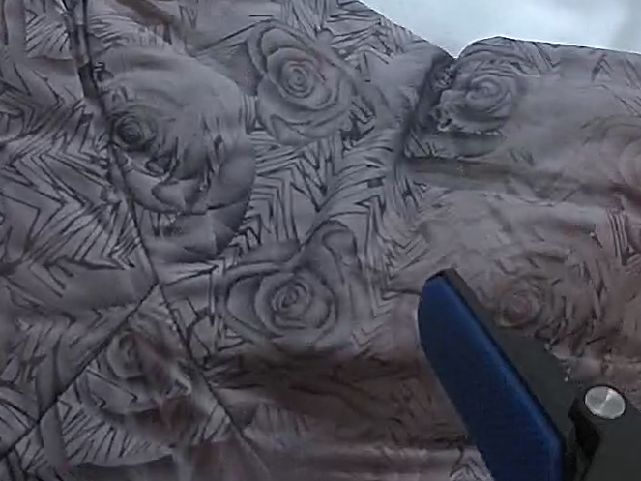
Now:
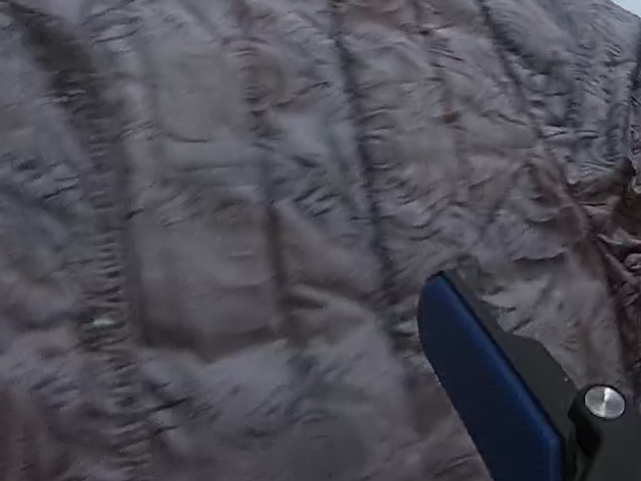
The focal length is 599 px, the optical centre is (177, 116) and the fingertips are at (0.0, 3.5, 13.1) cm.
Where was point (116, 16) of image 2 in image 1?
out of view
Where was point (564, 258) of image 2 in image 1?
[166, 465]
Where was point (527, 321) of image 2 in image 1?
out of view
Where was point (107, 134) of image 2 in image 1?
out of view
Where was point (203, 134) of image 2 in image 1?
out of view
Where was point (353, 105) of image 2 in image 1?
out of view
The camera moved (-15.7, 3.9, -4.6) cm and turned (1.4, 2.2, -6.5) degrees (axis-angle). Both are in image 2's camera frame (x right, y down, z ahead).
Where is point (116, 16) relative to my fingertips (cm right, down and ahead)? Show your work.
Match in image 1: out of view, so can't triangulate
Depth by eye ≈ 21.0 cm
Right of the camera = (x - centre x) × depth / focal length = (116 - 177) × 21.0 / 599 = -2.1 cm
Down from the camera = (y - centre y) × depth / focal length = (16 - 116) × 21.0 / 599 = -3.5 cm
Offset = (right, down, depth) - fingertips = (-2.1, -3.5, 21.0) - (0.0, 3.5, 13.1) = (-2.1, -7.0, 7.9) cm
Between the fingers? no
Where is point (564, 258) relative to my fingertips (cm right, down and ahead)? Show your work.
Match in image 1: (166, 465)
Lens distortion: too large to triangulate
Depth by eye ≈ 17.5 cm
Right of the camera ≈ 13.7 cm
Down from the camera ≈ 5.0 cm
Offset = (right, down, depth) - fingertips = (13.7, 5.0, 17.5) - (0.0, 3.5, 13.1) = (13.7, 1.5, 4.4) cm
Between the fingers? no
